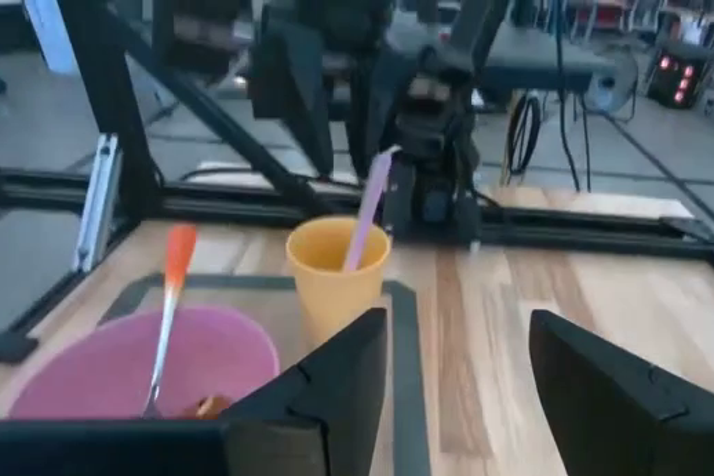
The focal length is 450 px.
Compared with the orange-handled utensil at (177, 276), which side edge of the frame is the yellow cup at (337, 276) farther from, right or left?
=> left
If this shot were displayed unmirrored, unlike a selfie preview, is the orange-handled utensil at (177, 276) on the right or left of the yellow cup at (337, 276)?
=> left
